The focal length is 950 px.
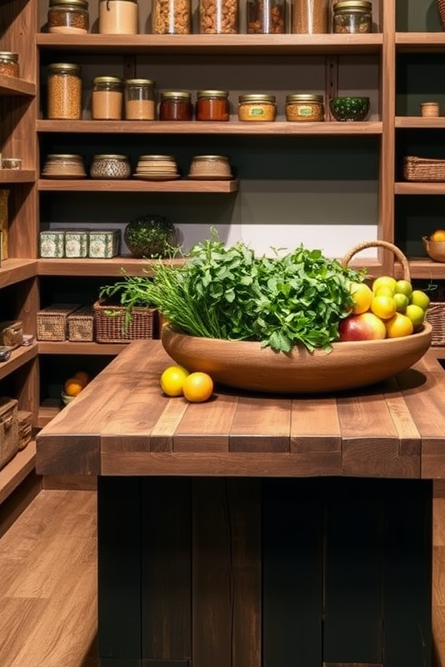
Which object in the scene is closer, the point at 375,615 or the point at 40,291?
the point at 375,615

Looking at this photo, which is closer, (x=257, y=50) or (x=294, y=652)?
(x=294, y=652)

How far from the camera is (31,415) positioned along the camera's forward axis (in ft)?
12.4

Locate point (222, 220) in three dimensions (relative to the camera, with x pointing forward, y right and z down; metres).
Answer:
(3.94, 0.00, -0.47)

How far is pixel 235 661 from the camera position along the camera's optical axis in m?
1.94

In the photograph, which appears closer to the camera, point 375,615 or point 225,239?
point 375,615

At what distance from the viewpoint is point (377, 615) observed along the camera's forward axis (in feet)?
6.25

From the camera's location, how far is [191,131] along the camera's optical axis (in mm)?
3567

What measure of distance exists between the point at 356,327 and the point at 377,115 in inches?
84.5

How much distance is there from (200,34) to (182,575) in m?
2.27

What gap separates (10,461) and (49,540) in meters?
0.35

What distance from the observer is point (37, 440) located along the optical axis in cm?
167

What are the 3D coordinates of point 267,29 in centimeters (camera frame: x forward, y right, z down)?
(353, 17, -116)

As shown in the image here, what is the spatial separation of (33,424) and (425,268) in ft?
5.38

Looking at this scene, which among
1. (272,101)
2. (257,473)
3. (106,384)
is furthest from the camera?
(272,101)

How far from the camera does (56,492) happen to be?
3.89m

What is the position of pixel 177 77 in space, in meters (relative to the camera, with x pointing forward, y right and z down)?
(3.88, -0.19, -1.07)

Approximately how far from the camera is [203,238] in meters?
3.97

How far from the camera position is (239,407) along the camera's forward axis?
1.85 metres

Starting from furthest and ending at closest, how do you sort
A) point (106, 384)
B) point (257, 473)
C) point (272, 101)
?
point (272, 101) > point (106, 384) > point (257, 473)

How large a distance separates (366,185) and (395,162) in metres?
0.18

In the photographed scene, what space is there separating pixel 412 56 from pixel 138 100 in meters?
1.14

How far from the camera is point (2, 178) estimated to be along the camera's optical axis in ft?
10.7
